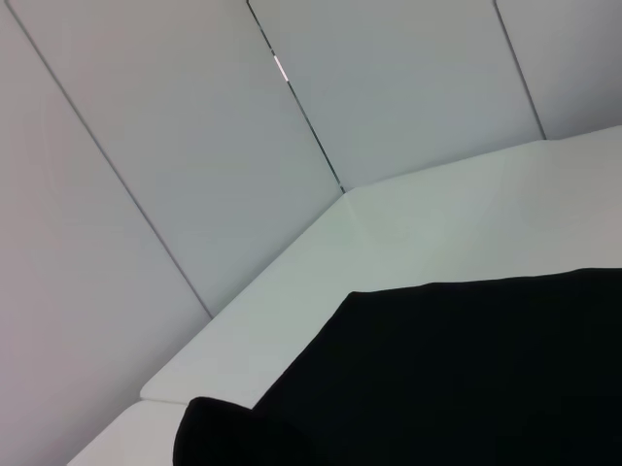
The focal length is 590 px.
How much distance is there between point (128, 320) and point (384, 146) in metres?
0.529

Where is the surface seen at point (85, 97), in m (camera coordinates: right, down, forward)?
(-0.322, -0.191, 0.827)

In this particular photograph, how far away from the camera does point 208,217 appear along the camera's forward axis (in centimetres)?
95.5

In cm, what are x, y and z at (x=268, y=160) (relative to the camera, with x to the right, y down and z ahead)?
(-8.5, -13.2, 104.9)

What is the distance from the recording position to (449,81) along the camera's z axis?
0.928m

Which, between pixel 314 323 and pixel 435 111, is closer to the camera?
pixel 314 323

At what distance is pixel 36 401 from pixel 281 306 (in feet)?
1.108

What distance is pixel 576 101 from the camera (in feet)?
2.776

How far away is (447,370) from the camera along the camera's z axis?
51.7 cm

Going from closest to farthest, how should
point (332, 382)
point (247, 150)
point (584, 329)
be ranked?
point (584, 329) < point (332, 382) < point (247, 150)

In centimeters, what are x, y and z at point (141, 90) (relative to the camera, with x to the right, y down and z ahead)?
(-26.2, -21.5, 88.6)

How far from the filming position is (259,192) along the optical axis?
3.382 feet

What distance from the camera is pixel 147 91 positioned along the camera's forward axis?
0.892 m

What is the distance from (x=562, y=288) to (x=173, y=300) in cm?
57.5

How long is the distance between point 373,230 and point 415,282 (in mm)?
232

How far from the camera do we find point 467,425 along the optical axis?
44.8 cm

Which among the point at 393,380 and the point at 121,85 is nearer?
the point at 393,380

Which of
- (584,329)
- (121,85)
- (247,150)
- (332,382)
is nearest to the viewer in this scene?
(584,329)

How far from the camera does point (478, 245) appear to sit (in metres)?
0.701

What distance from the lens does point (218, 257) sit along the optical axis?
96.4 cm

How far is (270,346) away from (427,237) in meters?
0.254

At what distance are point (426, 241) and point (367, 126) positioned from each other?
0.345m
